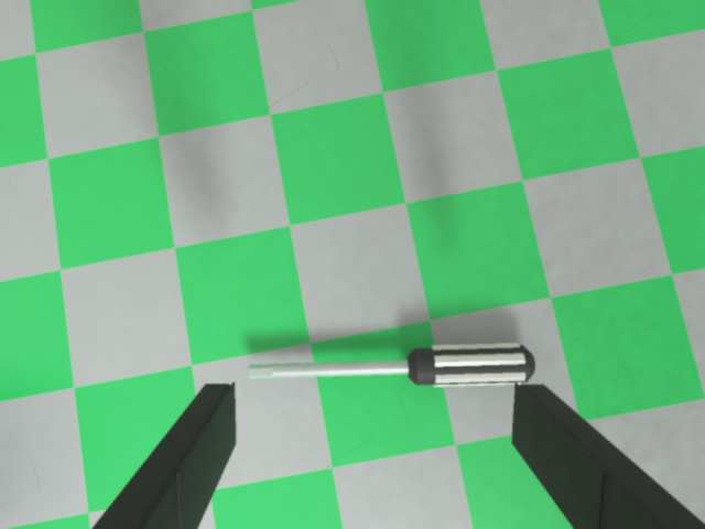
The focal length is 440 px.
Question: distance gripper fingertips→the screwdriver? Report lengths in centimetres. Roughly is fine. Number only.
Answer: 5

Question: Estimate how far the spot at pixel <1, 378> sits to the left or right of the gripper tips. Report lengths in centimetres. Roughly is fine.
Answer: 15 left

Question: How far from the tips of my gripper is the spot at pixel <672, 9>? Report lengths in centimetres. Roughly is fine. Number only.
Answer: 22

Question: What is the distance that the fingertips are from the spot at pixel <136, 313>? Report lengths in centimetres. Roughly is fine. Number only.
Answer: 12

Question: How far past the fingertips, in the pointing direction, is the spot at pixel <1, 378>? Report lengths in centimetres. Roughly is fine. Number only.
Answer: 6

